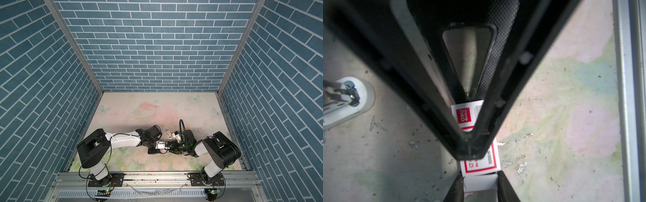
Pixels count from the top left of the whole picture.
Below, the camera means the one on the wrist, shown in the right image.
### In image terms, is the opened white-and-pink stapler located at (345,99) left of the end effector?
Yep.

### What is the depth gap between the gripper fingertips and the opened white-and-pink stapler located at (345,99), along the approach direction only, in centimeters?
2.1 cm.

